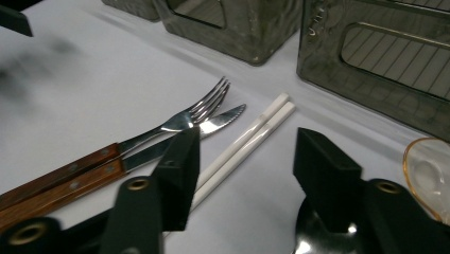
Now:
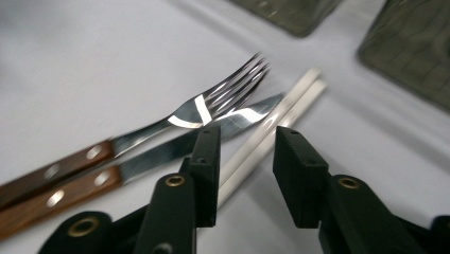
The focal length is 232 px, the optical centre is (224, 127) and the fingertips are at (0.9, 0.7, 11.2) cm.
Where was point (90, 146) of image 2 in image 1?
[101, 149]
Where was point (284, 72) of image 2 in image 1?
[249, 91]
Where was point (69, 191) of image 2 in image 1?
[83, 180]
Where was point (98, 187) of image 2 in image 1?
[105, 177]
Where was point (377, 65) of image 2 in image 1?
[310, 78]
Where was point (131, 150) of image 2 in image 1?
[132, 151]
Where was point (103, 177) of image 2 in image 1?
[109, 169]
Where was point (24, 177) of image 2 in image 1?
[51, 173]
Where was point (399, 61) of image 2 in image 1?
[322, 73]
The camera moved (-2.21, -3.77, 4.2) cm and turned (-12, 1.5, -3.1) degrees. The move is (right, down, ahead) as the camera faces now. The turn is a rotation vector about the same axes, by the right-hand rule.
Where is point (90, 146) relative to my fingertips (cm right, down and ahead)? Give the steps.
Same point in image 1: (101, 149)
Lens distortion: small
Corrected for the turn = (101, 149) rotated by (12, -1.5, 3.1) degrees = (93, 93)
Parallax in y = 93 − 146 = -53 px
Pixels from centre = 93 − 127 = -34 px
Depth = (focal length × move down − pixels from centre × move ahead) ÷ parallax = (232 × (-3.77) − (-34) × 4.2) ÷ (-53) = (-874.64 − (-142.8)) ÷ (-53) = -731.84 ÷ (-53) = 13.8 cm
Right of the camera = (x − centre x) × depth ÷ focal length = (90 − 224) × 13.8 ÷ 232 = -8.0 cm
Down from the camera = (y − centre y) × depth ÷ focal length = (146 − 127) × 13.8 ÷ 232 = 1.1 cm
From the fingertips = (right, down, depth) − fingertips = (-8.0, 1.1, 13.8) − (0.9, 0.7, 11.2) = (-8.9, 0.4, 2.6) cm
If I closed now, would that point be between the fingertips? no
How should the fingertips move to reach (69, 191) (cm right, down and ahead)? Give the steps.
Same point in image 1: (83, 180)
Lens distortion: small
Corrected for the turn = (83, 180) rotated by (12, -1.5, 3.1) degrees = (76, 123)
Parallax in y = 123 − 191 = -68 px
Pixels from centre = 123 − 127 = -4 px
Depth = (focal length × move down − pixels from centre × move ahead) ÷ parallax = (232 × (-3.77) − (-4) × 4.2) ÷ (-68) = (-874.64 − (-16.8)) ÷ (-68) = -857.84 ÷ (-68) = 12.6 cm
Right of the camera = (x − centre x) × depth ÷ focal length = (69 − 224) × 12.6 ÷ 232 = -8.4 cm
Down from the camera = (y − centre y) × depth ÷ focal length = (191 − 127) × 12.6 ÷ 232 = 3.5 cm
From the fingertips = (right, down, depth) − fingertips = (-8.4, 3.5, 12.6) − (0.9, 0.7, 11.2) = (-9.3, 2.8, 1.4) cm
If I closed now, would that point be between the fingertips? no
